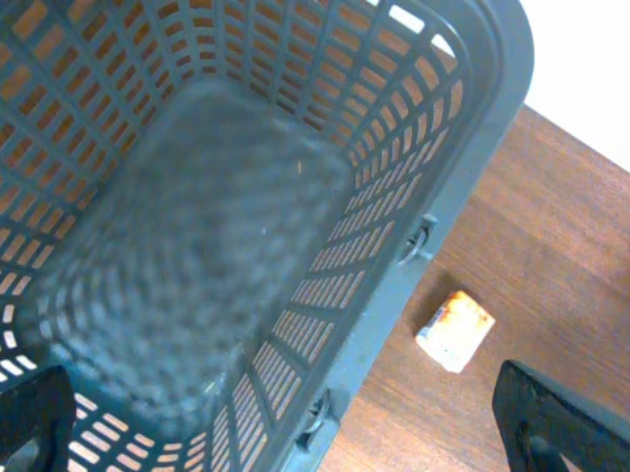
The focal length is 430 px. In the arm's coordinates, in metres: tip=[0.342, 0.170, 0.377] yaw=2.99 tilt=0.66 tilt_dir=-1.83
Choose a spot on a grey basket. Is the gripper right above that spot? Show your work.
Grey basket: at (33, 96)
Spot straight below the gripper: (258, 337)
Gap right in the image ≈ -0.181 m
Gap up in the image ≈ 0.184 m
Image right, in the arm's axes = (cos(yaw), sin(yaw)) = (cos(2.99), sin(2.99)) = (-0.989, 0.151)
Image up, in the arm's axes = (-sin(yaw), cos(yaw)) = (-0.151, -0.989)
Move = gap right * image right + gap up * image up = -0.181 * (-0.989, 0.151) + 0.184 * (-0.151, -0.989) = (0.151, -0.209) m
Target = tip + move = (0.342, 0.170) + (0.151, -0.209) = (0.493, -0.039) m
Length of the move = sqrt(0.151^2 + (-0.209)^2) = 0.258 m
Lined up (within 0.02 m)? 0.258 >= 0.02, so no
